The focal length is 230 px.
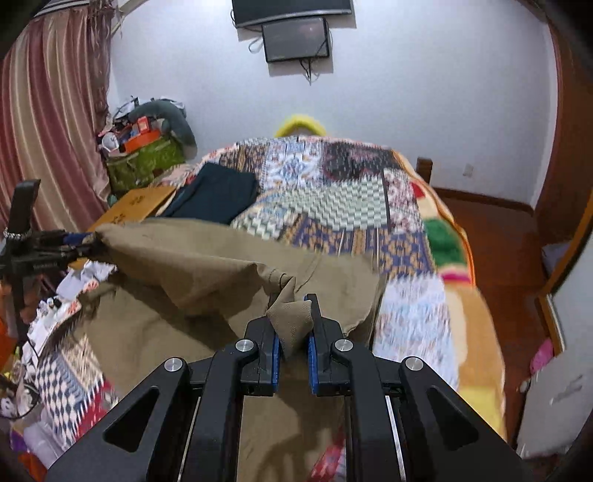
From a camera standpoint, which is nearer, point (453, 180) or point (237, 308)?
point (237, 308)

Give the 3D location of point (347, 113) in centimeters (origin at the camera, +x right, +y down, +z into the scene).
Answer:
(37.7, -86.5, 128.6)

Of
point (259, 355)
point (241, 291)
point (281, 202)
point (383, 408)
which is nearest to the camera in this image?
point (383, 408)

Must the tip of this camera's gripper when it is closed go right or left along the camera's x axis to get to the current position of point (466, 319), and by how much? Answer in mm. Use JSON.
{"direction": "right", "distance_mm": 218}

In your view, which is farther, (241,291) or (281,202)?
(281,202)

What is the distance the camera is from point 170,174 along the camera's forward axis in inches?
41.70

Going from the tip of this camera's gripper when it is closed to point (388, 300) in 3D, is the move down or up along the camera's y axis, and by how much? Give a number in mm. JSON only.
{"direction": "down", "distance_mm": 36}

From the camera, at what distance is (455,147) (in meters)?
1.205

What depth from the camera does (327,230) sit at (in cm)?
47.0

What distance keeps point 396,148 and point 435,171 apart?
14.16 inches

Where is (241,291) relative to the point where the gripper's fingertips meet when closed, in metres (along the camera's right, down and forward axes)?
(-0.036, -0.004, 0.031)

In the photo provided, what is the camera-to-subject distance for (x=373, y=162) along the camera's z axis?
0.599 meters

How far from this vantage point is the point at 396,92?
3.606ft

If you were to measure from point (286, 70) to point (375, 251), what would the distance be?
1.388 metres

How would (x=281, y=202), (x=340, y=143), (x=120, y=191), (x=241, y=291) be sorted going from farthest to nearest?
(x=120, y=191), (x=340, y=143), (x=281, y=202), (x=241, y=291)

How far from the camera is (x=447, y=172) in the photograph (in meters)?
1.351

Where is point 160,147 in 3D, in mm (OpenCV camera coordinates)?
(-972, -737, 1414)

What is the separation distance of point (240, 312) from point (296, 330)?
0.088 metres

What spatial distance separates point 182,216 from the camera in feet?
1.757

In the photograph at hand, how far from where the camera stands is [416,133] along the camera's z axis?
4.089 ft

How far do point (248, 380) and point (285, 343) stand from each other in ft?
0.081

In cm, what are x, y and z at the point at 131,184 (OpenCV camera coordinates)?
(-126.1, -49.0, 145.5)

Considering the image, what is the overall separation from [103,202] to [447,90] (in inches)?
102.90

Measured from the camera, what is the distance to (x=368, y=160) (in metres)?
0.612

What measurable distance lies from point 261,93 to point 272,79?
0.130 metres

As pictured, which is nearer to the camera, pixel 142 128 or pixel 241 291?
pixel 241 291

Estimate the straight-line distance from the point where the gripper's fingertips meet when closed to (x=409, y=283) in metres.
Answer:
0.232
